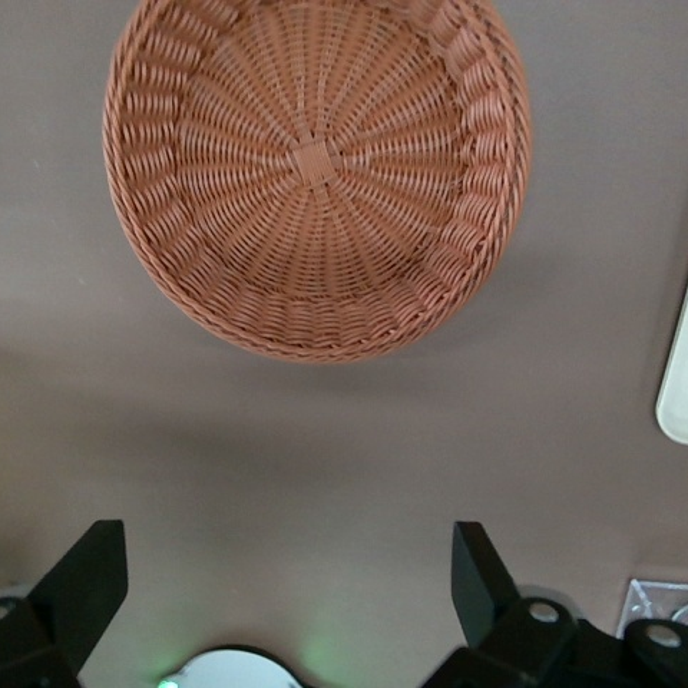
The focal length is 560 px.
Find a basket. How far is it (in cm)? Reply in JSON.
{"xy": [317, 158], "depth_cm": 42.3}
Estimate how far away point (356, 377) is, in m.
0.494
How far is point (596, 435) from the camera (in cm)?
49.2
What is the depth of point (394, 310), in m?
0.429
